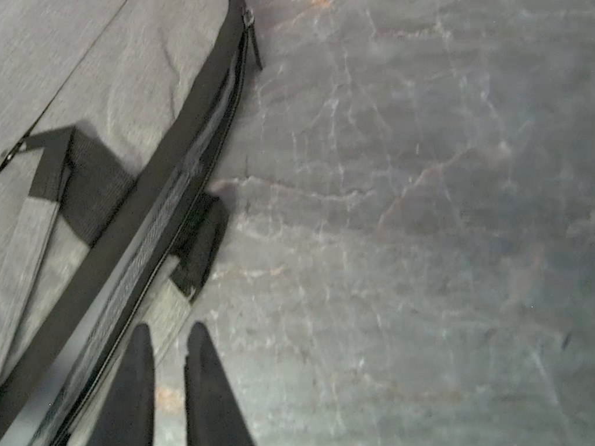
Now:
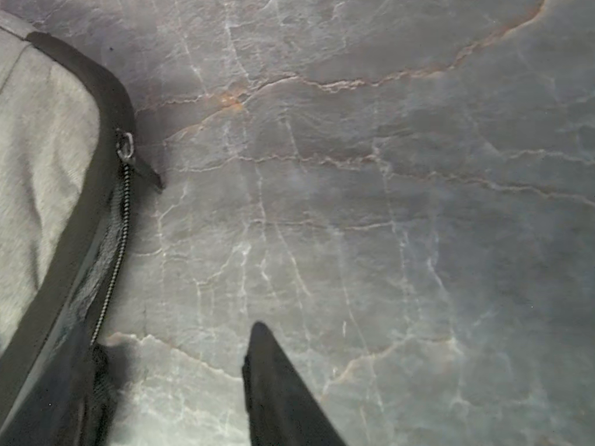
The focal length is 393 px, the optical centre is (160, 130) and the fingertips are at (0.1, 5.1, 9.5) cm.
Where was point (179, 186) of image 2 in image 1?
[276, 65]
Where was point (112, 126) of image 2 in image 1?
[235, 3]
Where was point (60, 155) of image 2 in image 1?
[195, 21]
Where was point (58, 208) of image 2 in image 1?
[195, 56]
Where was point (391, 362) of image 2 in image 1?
[456, 167]
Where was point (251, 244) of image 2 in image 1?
[338, 99]
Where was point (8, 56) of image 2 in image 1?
out of view
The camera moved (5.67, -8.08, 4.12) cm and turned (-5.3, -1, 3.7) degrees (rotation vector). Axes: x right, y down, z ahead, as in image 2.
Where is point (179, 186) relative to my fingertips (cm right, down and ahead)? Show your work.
Same point in image 1: (276, 65)
Lens distortion: small
Without the rotation = (276, 65) rotated by (5.3, 1, -3.7) degrees = (280, 19)
Disparity in y = 19 - 186 = -167 px
Pixels from centre = 19 - 130 = -111 px
Depth = (focal length * move down - pixels from centre * move ahead) / disparity = (393 * (-8.08) - (-111) * 4.12) / (-167) = (-3175.44 - (-457.32)) / (-167) = -2718.12 / (-167) = 16.3 cm
Right of the camera = (x - centre x) * depth / focal length = (179 - 160) * 16.3 / 393 = 0.8 cm
Down from the camera = (y - centre y) * depth / focal length = (186 - 130) * 16.3 / 393 = 2.3 cm
From the fingertips = (right, down, depth) - fingertips = (0.8, 2.3, 16.3) - (0.1, 5.1, 9.5) = (0.7, -2.8, 6.8) cm
Would the fingertips close on that exact spot? no
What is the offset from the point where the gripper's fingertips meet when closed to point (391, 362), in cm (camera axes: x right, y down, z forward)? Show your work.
Same point in image 1: (456, 167)
Lens distortion: small
Without the rotation = (456, 167) rotated by (5.3, 1, -3.7) degrees = (467, 111)
Disparity in y = 111 - 362 = -251 px
Pixels from centre = 111 - 130 = -19 px
Depth = (focal length * move down - pixels from centre * move ahead) / disparity = (393 * (-8.08) - (-19) * 4.12) / (-251) = (-3175.44 - (-78.28)) / (-251) = -3097.16 / (-251) = 12.3 cm
Right of the camera ~ 7.2 cm
Down from the camera ~ 6.8 cm
From the fingertips = (right, down, depth) - fingertips = (7.2, 6.8, 12.3) - (0.1, 5.1, 9.5) = (7.1, 1.7, 2.8) cm
Would the fingertips close on that exact spot? no
